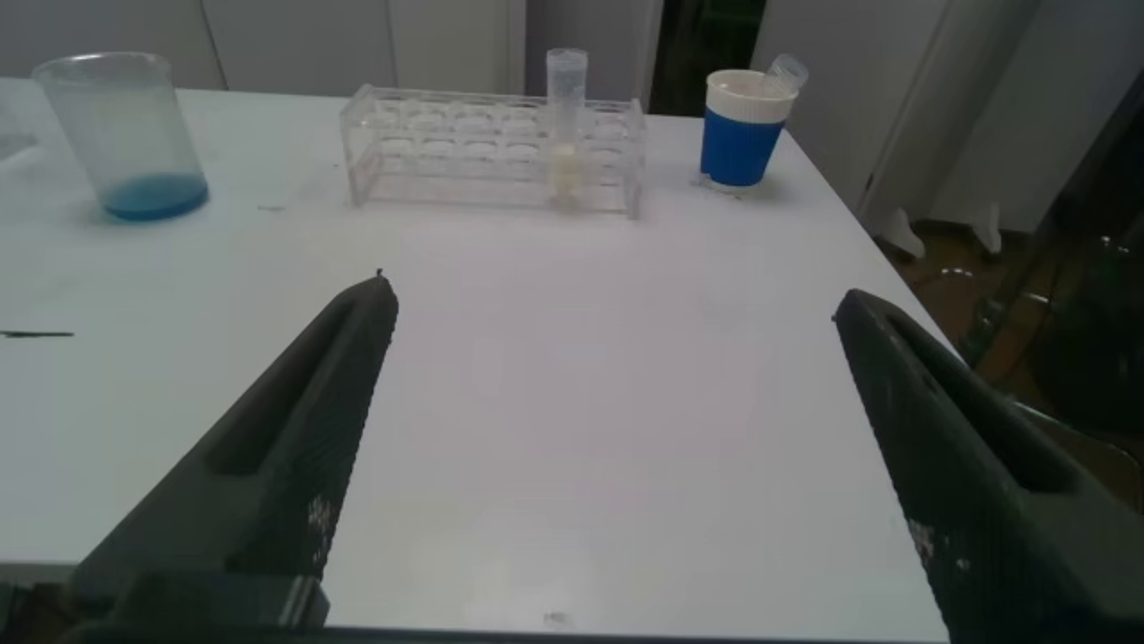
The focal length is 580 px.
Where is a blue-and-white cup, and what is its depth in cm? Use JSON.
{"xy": [753, 97], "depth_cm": 47.6}
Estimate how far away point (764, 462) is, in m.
0.305
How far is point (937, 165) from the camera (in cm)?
176.5
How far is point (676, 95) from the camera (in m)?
2.568
